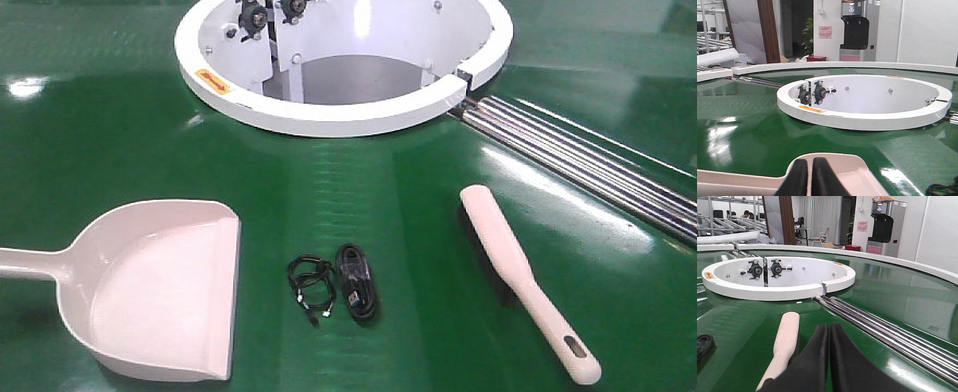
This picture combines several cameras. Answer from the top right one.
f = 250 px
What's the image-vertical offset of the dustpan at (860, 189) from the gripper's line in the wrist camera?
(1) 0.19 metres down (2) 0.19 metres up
(1) 0.19 metres down
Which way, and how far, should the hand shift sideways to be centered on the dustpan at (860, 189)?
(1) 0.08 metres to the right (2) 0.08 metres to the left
(1) 0.08 metres to the right
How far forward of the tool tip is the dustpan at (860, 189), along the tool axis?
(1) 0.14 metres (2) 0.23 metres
(2) 0.23 metres
